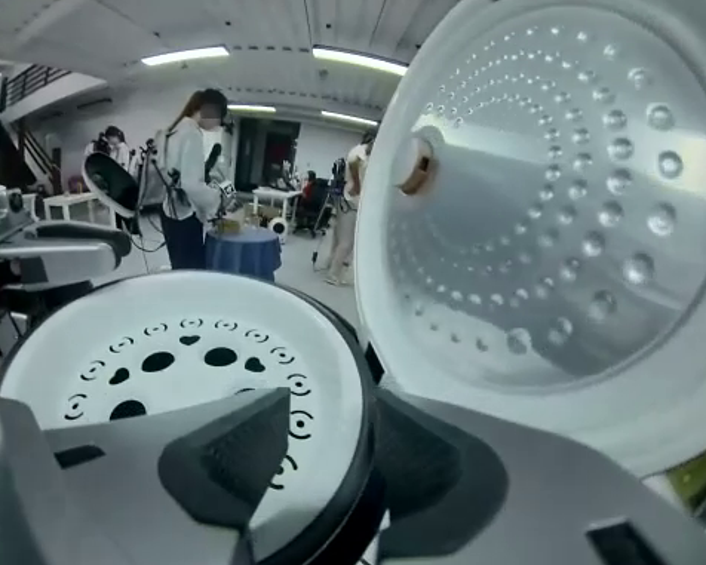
point <341, 95> range from camera: 3581 millimeters
more distant: point <309, 79> or point <503, 264>: point <309, 79>
point <230, 239> camera distance: 1269 millimeters
sensor-to-point <491, 356> distance: 90 millimeters
depth excess of point <373, 171> over point <413, 315>: 62 millimeters
dist point <491, 356> to point <503, 264>: 41 millimeters
direct distance point <413, 315>–point <230, 239>: 1412 millimeters
straight-line distance point <373, 171> to point <309, 79>: 4378 millimeters
